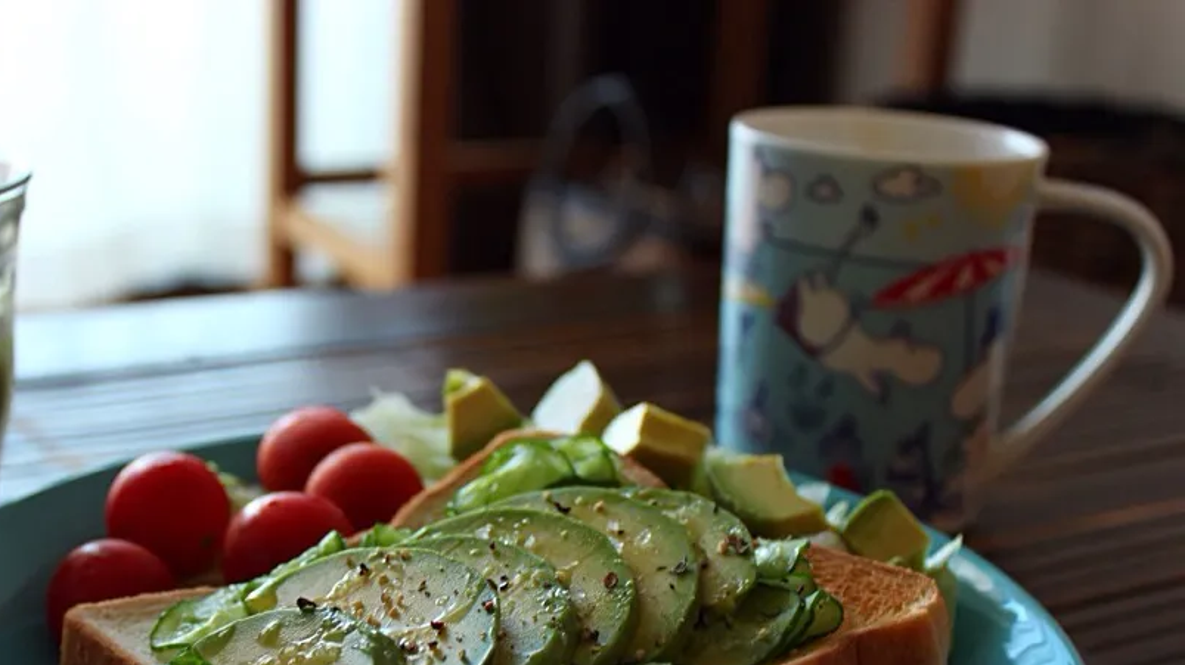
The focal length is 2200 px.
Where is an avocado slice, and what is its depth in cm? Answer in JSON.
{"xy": [406, 609], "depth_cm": 39.9}
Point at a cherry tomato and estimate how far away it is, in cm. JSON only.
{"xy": [102, 577], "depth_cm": 45.1}
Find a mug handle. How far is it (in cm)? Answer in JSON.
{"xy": [1119, 326], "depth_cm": 52.9}
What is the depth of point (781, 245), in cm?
51.9
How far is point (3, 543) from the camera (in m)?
0.462
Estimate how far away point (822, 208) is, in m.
0.510
